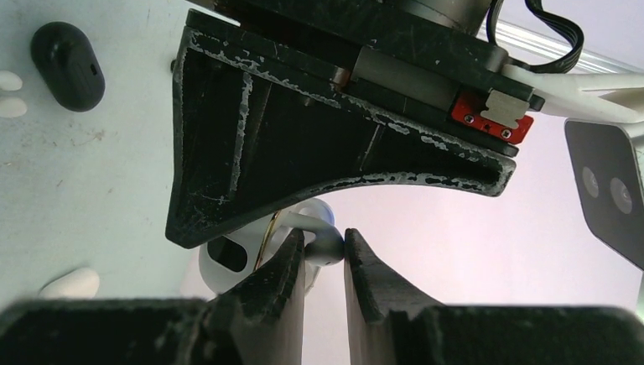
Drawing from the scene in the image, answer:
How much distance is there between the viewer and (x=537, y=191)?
766mm

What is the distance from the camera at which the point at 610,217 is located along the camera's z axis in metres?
0.107

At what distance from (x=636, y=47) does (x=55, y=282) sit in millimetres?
1038

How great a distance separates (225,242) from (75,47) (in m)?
0.197

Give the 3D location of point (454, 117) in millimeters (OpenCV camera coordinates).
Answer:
(35, -17, 95)

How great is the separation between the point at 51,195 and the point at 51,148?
0.041 metres

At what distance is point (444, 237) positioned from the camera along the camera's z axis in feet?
2.497

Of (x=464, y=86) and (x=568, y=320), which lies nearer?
(x=568, y=320)

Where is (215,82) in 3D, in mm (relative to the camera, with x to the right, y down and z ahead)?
(-34, -32, 116)

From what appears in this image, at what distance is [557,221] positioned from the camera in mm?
762

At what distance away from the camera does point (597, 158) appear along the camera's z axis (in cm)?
10.4

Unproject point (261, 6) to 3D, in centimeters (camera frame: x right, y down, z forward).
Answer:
(-1.6, -4.5, 9.3)

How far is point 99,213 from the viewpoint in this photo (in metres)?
0.370

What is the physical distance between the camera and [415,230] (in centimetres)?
76.3

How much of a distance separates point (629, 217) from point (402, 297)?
0.072 meters

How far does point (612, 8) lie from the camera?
72.2cm

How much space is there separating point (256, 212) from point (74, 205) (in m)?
0.285

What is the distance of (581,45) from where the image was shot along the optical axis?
10.4 cm

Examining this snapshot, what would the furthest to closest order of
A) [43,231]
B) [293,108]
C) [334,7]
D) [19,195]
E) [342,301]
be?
1. [342,301]
2. [43,231]
3. [19,195]
4. [293,108]
5. [334,7]

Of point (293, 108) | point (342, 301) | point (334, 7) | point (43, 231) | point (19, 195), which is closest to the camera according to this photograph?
point (334, 7)

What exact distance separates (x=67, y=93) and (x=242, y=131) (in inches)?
8.39

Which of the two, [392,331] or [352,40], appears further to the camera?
[352,40]
